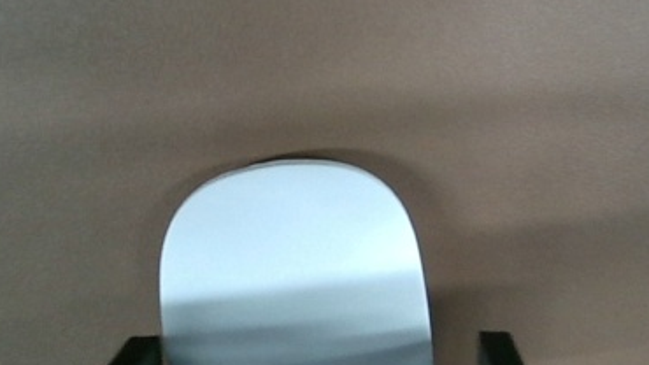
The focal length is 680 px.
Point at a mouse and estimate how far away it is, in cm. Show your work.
Position in the image: (295, 309)
Opposite edges: (166, 352), (430, 332)
Size in pixels = √((430 - 166)² + (352 - 332)²) = 265 px
Physical size ≈ 5.8 cm
Distance = focal length × physical size / size in pixels = 680 × 5.8 / 265 = 14.9 cm
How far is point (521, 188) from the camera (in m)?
0.161
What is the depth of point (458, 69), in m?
0.152
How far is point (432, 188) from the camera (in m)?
0.160
